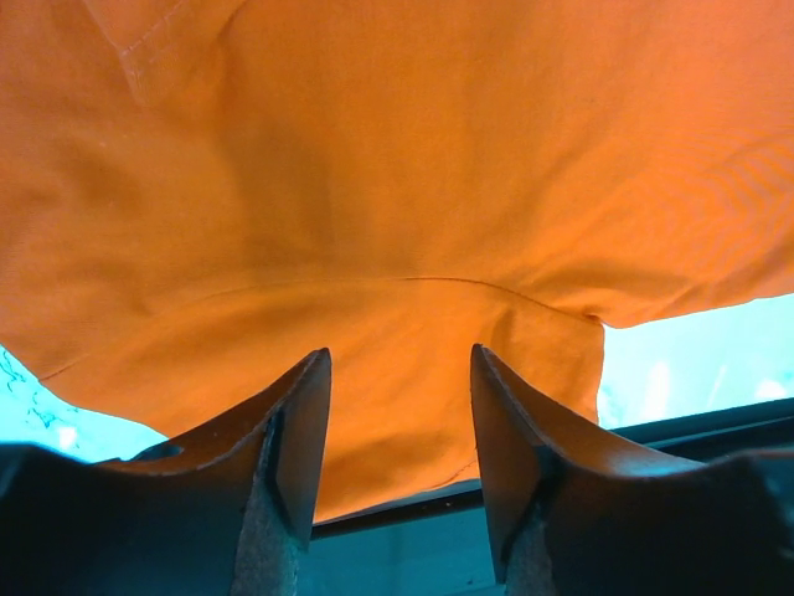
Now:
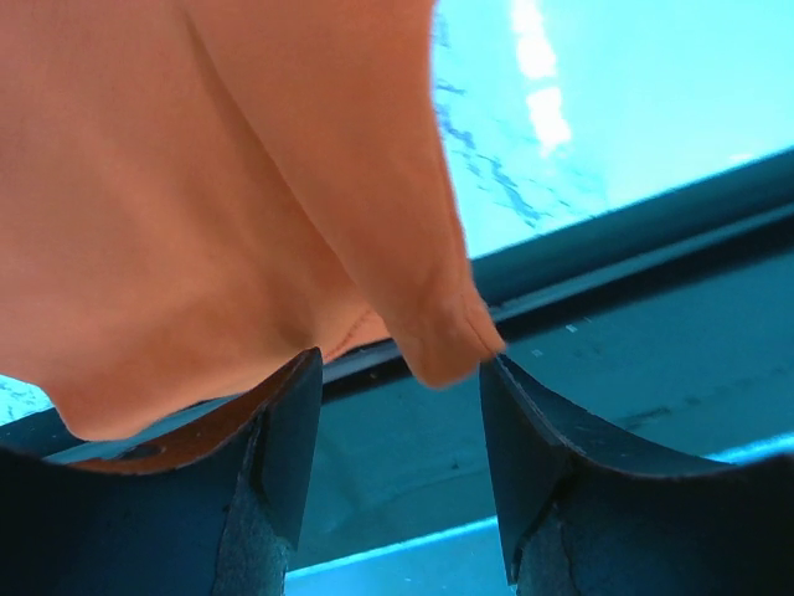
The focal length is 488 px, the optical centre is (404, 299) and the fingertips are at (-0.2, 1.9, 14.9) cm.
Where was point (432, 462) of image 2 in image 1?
[455, 576]
